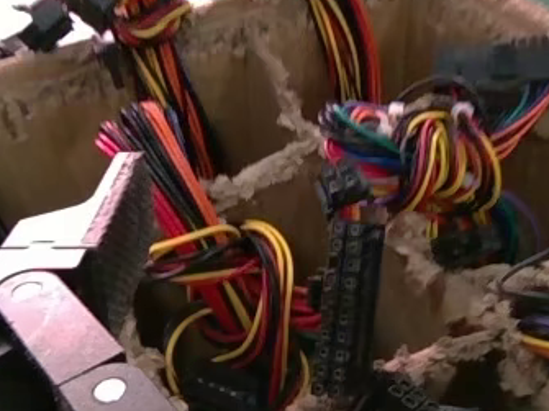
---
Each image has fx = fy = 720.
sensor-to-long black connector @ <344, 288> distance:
6.9 in
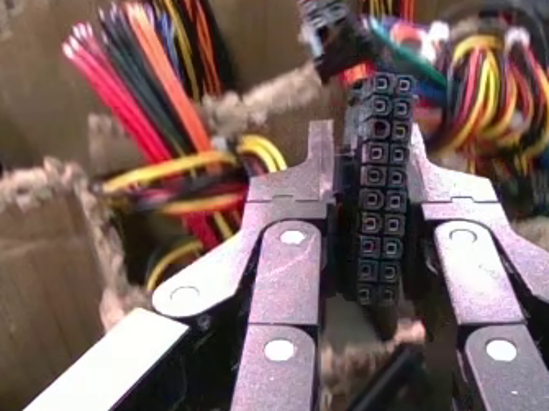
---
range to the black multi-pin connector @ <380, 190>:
5.0 in
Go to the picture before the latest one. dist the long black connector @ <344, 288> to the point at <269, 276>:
2.1 in
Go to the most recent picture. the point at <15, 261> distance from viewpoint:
8.1 in
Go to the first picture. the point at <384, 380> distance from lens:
7.1 in
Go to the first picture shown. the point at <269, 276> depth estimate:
8.8 in
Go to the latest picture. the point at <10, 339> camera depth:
8.9 in
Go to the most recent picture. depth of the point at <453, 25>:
8.6 in
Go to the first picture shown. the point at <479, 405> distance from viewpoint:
7.9 in
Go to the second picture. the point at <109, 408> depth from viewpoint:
3.3 in
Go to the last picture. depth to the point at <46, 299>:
8.6 in
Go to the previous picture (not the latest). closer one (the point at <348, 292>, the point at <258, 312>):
the point at <348, 292>
